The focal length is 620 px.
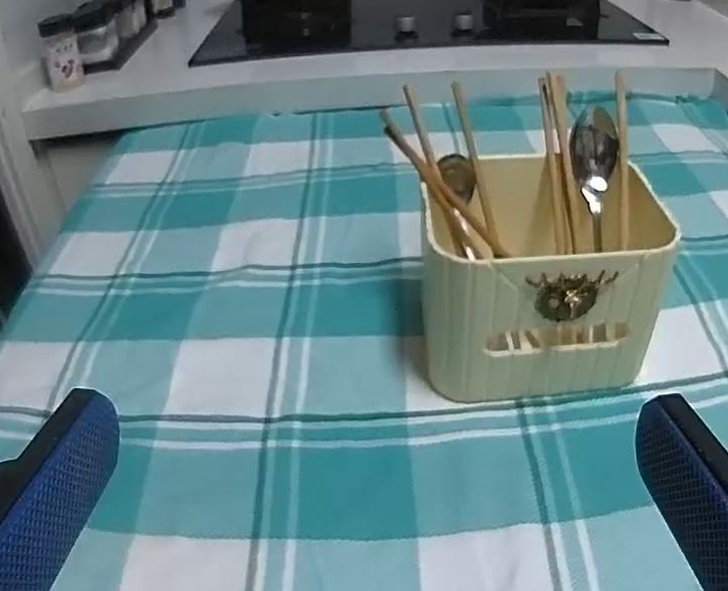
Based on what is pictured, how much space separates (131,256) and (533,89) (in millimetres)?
559

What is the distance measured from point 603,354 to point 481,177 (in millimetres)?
155

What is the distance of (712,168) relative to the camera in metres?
0.65

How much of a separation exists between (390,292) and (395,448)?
0.16m

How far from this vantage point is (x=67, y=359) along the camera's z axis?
0.47 m

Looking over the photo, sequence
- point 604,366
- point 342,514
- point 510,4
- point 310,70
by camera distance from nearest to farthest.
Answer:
point 342,514
point 604,366
point 310,70
point 510,4

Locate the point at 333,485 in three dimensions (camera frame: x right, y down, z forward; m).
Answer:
(-0.019, 0.121, 0.383)

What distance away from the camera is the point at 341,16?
37.31 inches

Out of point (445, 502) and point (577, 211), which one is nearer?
point (445, 502)

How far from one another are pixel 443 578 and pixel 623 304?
0.654ft

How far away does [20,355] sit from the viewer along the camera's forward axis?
47.8cm

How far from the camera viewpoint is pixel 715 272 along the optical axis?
19.86 inches

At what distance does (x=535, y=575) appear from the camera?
1.056 feet

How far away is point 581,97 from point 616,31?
19.9 cm

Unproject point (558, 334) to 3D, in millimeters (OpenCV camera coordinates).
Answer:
(125, 27, 387)

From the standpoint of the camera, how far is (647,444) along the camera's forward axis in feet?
0.35

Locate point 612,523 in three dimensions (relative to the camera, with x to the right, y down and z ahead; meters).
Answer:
(0.150, 0.143, 0.342)

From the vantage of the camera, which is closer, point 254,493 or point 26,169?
point 254,493

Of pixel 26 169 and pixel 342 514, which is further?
pixel 26 169

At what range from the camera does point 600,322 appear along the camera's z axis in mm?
378

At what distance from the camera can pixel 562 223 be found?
1.435ft

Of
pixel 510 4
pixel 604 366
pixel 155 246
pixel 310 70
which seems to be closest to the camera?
pixel 604 366

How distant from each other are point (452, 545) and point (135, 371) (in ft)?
0.90
